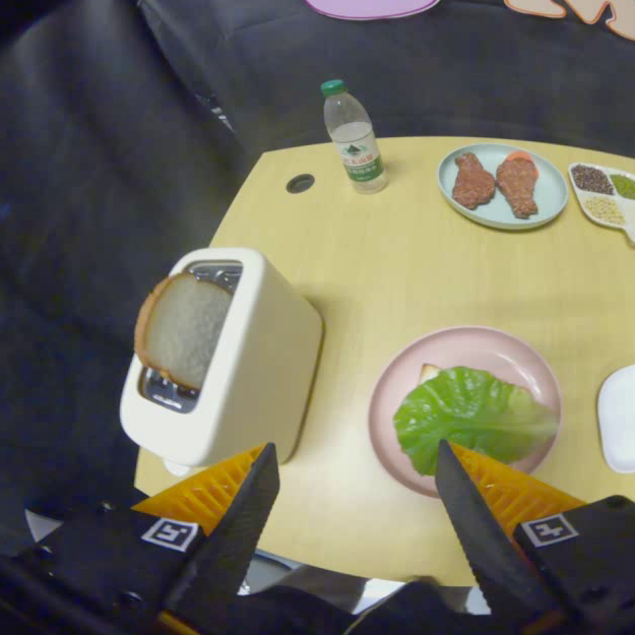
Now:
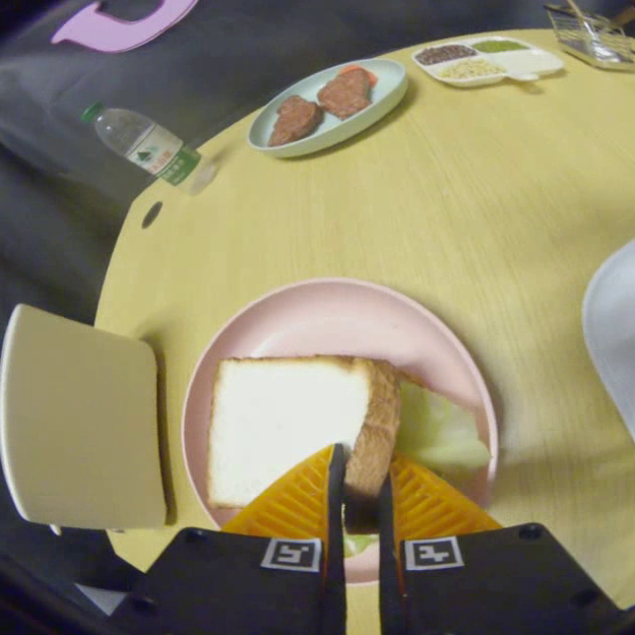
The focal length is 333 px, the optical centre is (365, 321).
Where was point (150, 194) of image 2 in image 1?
[294, 160]
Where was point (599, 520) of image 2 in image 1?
[573, 490]
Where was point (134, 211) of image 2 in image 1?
[268, 166]
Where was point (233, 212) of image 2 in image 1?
[410, 236]
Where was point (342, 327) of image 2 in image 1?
[492, 359]
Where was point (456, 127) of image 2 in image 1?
[580, 255]
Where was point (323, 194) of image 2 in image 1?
[489, 263]
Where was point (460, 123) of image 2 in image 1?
[583, 253]
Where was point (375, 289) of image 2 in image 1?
[523, 348]
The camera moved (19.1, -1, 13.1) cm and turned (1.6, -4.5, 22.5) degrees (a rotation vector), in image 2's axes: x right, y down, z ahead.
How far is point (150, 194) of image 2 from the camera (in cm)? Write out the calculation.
Same point in image 1: (294, 160)
Lens distortion: too large to triangulate
Depth by eye ≈ 51.4 cm
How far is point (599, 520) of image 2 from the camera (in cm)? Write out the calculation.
Same point in image 1: (573, 490)
Lens distortion: too large to triangulate
Depth by eye ≈ 11.2 cm
